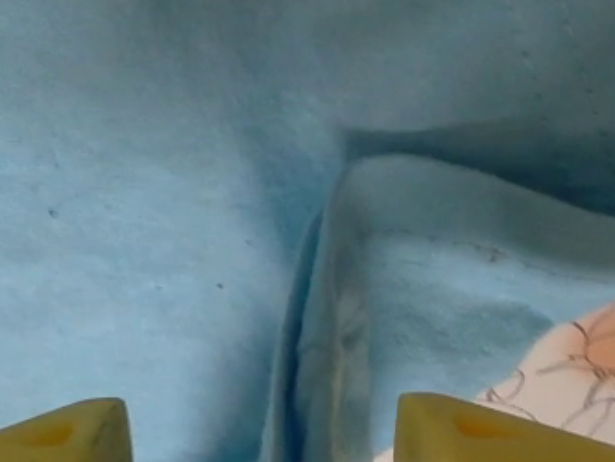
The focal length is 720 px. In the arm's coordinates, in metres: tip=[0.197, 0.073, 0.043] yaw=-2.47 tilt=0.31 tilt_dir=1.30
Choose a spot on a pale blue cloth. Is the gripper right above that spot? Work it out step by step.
Pale blue cloth: at (54, 4)
Going straight down, the gripper lands at: (271, 399)
Offset right in the picture ≈ -0.039 m
Offset up in the picture ≈ 0.041 m
Picture right, in the arm's axes = (cos(yaw), sin(yaw)) = (cos(-2.47), sin(-2.47)) = (-0.783, -0.622)
Picture up, in the arm's axes = (-sin(yaw), cos(yaw)) = (0.622, -0.783)
Move = offset right · picture right + offset up · picture up = -0.039 · (-0.783, -0.622) + 0.041 · (0.622, -0.783) = (0.056, -0.008) m
Target = tip + move = (0.197, 0.073) + (0.056, -0.008) = (0.253, 0.065) m
Distance to move = √(0.056² + (-0.008)²) = 0.057 m
Lined up (within 0.02 m)? 0.057 ≥ 0.02, so no
